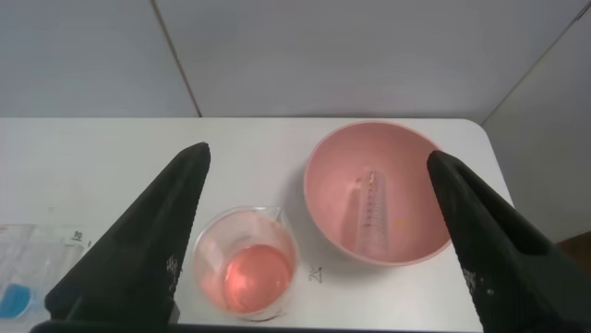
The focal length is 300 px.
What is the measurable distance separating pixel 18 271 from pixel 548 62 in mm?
583

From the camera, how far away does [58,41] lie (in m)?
0.307

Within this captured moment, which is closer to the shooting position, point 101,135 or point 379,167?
point 379,167

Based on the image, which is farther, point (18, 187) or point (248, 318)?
point (18, 187)

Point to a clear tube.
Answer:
[367,212]

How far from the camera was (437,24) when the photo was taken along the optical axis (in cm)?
29.0

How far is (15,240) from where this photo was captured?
12.05 inches

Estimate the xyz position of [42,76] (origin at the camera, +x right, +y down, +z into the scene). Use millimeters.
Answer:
(-295, -110, 348)

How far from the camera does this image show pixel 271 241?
1.070 feet

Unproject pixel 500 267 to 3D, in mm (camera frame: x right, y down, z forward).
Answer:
(53, 25, 77)

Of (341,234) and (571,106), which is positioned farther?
(571,106)

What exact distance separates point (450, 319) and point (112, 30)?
438mm

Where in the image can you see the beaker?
(246, 265)

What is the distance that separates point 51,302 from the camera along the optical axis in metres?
0.063

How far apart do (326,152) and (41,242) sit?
1.037ft

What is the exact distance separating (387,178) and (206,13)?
10.00 inches

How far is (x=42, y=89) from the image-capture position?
36.7cm

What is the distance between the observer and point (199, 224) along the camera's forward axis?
339 millimetres

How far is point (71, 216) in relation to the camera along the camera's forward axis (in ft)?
1.120
